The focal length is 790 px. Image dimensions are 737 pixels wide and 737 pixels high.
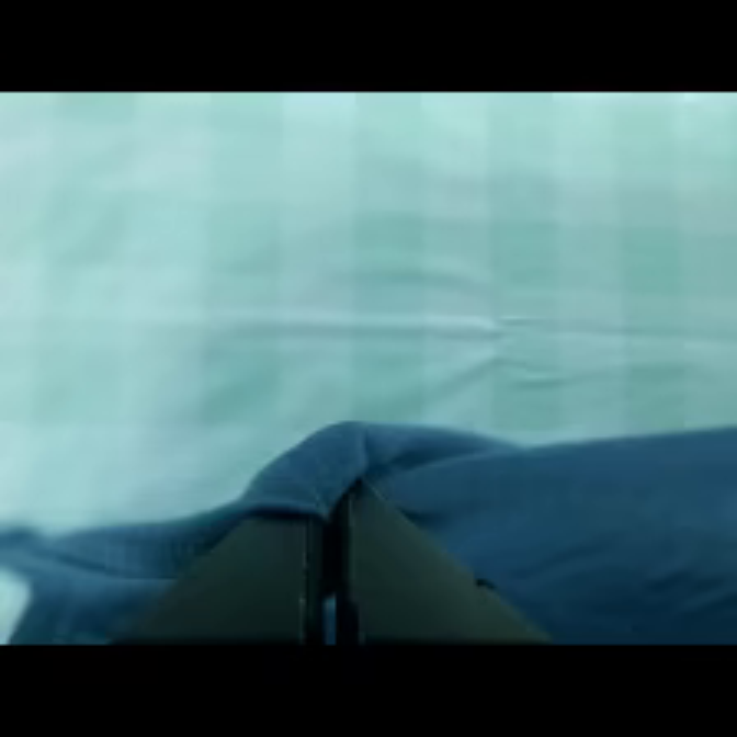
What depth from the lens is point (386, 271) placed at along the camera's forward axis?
0.415 meters

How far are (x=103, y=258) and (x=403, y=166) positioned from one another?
6.40 inches

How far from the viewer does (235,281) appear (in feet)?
1.303

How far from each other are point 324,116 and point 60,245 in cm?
15.0

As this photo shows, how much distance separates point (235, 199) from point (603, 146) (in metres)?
0.210

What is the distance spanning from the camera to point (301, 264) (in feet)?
1.332

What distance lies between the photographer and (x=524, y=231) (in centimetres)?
43.3

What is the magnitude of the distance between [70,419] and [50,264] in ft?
0.246

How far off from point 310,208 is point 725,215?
0.795 feet

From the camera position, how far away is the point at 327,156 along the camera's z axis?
16.27 inches

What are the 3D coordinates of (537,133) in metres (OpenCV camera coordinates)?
(0.108, -0.138, 0.439)

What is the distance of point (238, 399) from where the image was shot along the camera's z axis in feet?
1.274

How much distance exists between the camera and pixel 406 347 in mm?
411

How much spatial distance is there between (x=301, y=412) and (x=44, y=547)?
0.135 meters

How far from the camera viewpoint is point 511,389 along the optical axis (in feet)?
1.377

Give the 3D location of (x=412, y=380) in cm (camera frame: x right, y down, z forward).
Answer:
(3.6, -0.1, 40.9)

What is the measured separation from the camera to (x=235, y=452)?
0.385 meters

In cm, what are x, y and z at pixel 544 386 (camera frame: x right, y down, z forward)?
(10.8, 0.3, 42.4)
